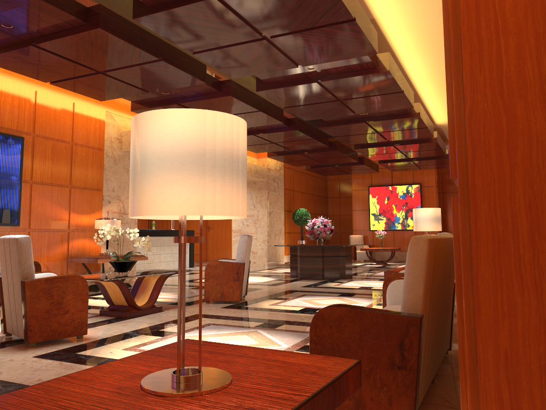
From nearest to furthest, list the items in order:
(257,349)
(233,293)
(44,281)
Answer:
(257,349) → (44,281) → (233,293)

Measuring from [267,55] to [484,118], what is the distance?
17.2ft

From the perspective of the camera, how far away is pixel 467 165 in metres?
1.20

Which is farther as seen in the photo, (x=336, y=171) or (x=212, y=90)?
(x=336, y=171)

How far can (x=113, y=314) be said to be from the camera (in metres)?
5.60

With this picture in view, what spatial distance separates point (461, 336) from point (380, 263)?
14453 millimetres

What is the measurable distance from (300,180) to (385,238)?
3961mm

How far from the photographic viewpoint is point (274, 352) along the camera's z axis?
1656 mm

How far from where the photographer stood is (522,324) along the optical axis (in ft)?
3.65

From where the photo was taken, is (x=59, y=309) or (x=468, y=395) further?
(x=59, y=309)

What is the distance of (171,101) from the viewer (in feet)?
27.7

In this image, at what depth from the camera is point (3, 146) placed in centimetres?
742

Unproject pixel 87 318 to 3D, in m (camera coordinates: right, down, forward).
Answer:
(-1.73, 1.23, 4.39)

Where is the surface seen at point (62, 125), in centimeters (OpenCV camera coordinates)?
(-380, -110, 852)

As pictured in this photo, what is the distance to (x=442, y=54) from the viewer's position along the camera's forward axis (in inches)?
336

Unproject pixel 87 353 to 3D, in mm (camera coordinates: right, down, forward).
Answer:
(-1511, 1362, 3843)

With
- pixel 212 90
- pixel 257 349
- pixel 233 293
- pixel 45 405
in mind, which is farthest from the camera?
pixel 212 90

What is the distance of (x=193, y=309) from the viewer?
616 centimetres

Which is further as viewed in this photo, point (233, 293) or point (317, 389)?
point (233, 293)

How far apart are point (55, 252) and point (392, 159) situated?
34.8 feet

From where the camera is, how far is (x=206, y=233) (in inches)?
709

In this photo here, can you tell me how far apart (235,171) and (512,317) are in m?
0.78

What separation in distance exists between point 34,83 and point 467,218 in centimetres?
845
